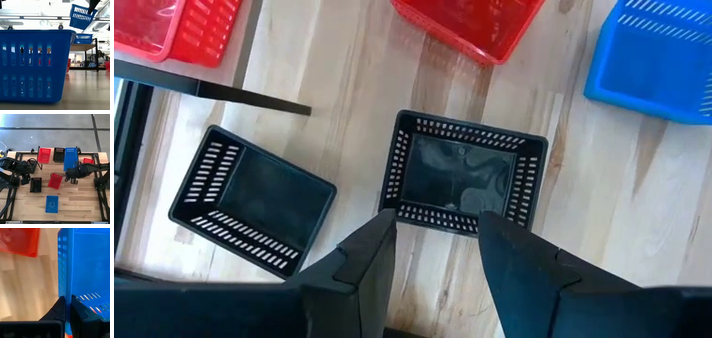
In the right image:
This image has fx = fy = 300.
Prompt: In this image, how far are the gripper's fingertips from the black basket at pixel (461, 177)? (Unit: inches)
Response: About 10.2 in straight-line.

